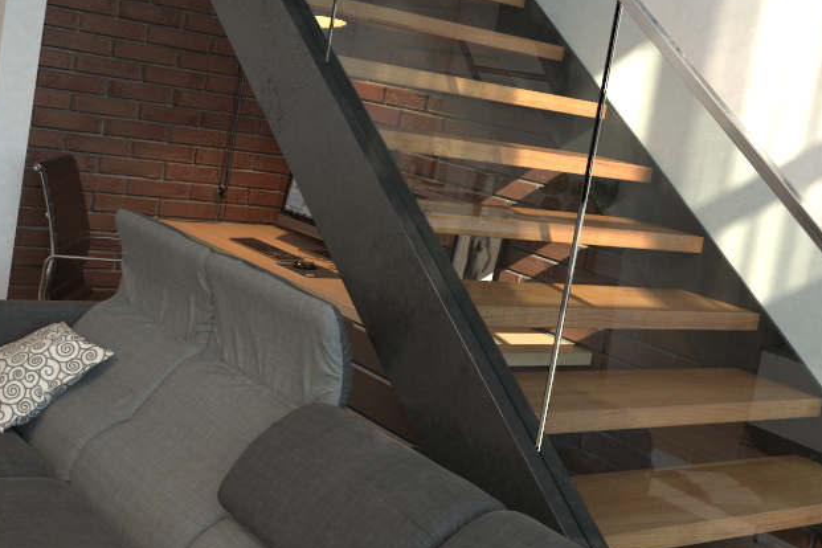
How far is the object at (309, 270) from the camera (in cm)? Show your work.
Opposite edges: (281, 263), (340, 278)
Real size ≈ 23.7 cm
Size in the image = sqrt((340 - 281)^2 + (278 - 263)^2) = 61 px
Focal length ≈ 1170 px
Distance = focal length * real size / size in the image = 1170 * 23.7 / 61 = 454.6 cm
